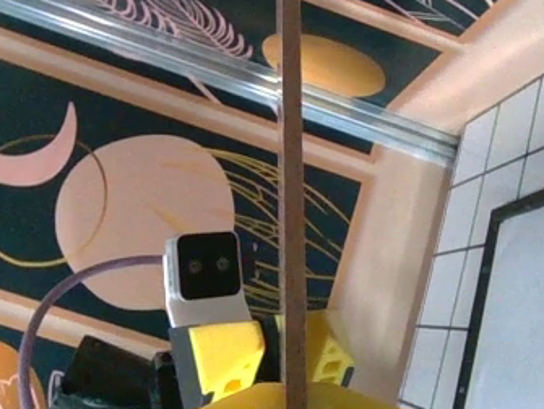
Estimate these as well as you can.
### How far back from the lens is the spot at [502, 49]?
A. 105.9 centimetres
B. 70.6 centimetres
B

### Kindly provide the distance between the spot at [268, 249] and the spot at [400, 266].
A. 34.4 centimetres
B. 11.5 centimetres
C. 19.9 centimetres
C

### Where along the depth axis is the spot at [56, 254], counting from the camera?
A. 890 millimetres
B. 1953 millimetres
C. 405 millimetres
A

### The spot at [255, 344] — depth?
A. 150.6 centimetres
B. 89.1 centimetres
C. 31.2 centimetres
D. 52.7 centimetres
C

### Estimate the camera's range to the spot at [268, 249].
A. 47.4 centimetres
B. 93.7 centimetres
B

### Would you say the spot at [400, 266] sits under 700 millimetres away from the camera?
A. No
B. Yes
A

